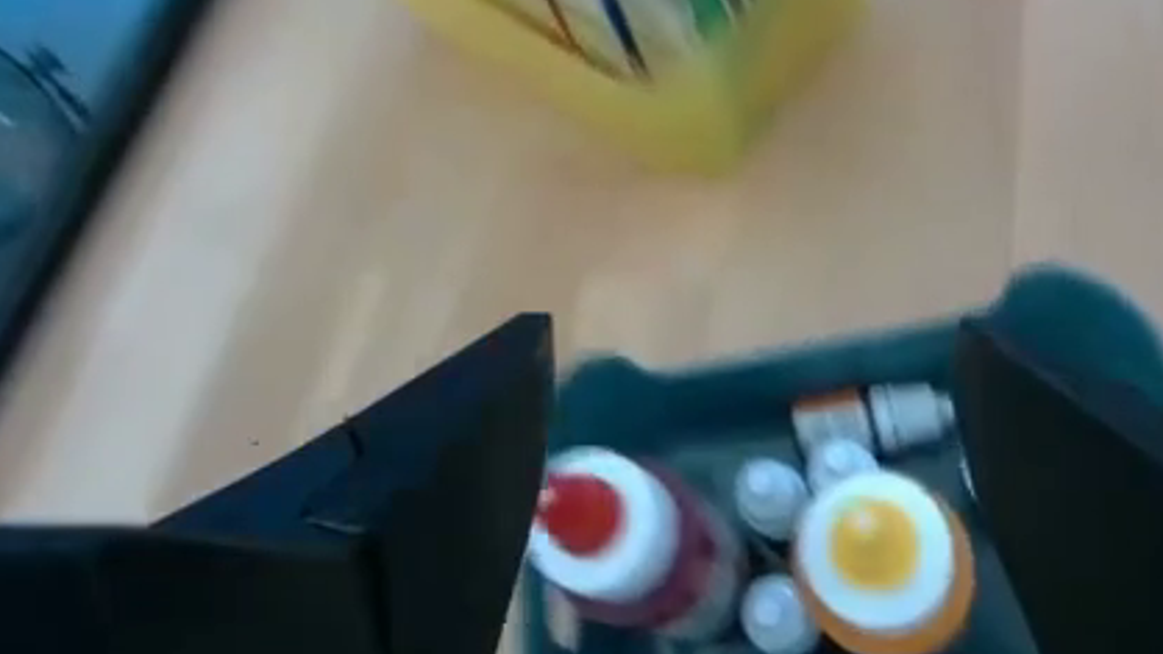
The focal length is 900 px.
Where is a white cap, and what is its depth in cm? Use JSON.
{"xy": [766, 482], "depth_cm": 22.2}
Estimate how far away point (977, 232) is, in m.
0.286
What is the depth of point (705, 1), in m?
0.260
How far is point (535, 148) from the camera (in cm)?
35.2
